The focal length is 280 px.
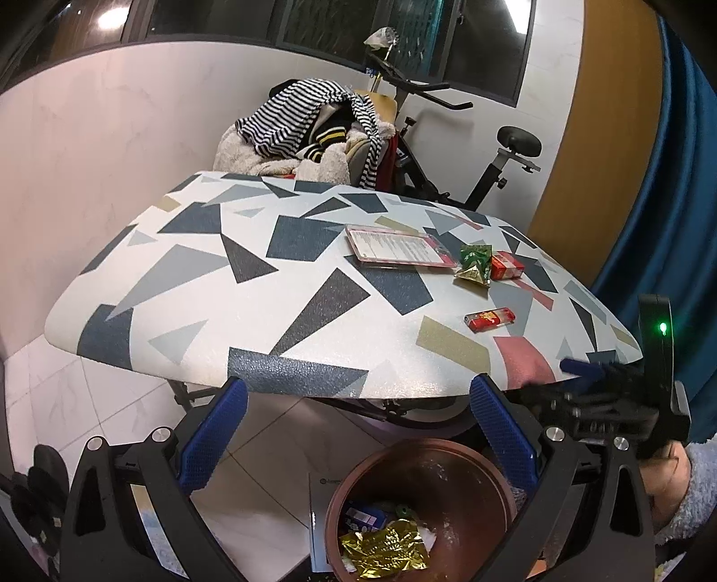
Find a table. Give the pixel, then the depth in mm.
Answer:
(224, 287), 276 mm

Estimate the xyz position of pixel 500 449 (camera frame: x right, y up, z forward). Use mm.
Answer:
(51, -54, 77)

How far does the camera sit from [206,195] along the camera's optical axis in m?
0.474

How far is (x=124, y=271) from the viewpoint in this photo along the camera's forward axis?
10.08 inches

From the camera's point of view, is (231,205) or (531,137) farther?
(531,137)

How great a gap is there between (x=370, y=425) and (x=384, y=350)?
531 millimetres

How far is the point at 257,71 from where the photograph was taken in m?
0.839

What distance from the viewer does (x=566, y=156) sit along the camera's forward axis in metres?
0.565

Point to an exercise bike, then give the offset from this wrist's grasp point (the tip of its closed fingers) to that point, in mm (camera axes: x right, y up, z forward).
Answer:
[519,141], offset (652, 660, 698)

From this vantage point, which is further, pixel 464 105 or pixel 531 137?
pixel 464 105

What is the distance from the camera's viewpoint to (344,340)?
0.825 ft

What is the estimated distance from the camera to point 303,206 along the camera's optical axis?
503 millimetres

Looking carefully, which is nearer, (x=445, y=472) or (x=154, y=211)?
(x=445, y=472)

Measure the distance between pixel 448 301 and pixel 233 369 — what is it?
0.848 feet

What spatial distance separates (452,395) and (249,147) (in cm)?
102.0

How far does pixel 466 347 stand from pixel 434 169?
1.411m

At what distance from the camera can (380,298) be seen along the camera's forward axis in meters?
0.314

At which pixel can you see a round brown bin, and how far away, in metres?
[419,506], 0.419 metres

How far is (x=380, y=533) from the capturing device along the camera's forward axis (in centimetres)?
33.2

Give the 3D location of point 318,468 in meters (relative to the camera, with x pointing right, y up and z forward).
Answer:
(-0.090, -0.410, 0.568)
